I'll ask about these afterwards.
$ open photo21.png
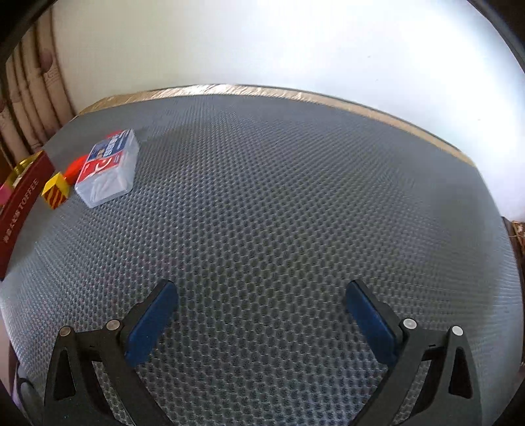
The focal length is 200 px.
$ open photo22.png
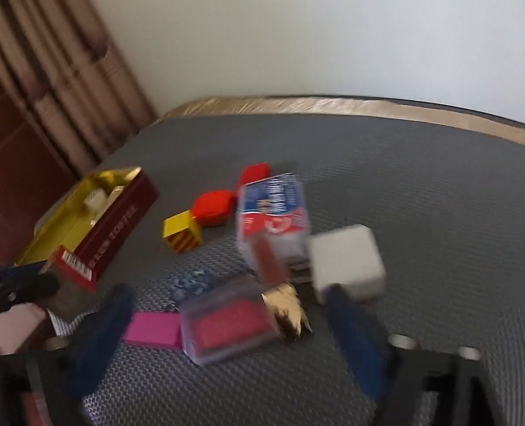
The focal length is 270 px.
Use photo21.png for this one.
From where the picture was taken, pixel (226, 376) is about 0.086 meters away.
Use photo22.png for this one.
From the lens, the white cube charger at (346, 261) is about 0.196 meters away.
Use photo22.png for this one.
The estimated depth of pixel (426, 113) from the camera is 0.343 meters.
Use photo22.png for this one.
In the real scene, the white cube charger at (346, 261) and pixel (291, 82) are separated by 0.431 meters, point to point.
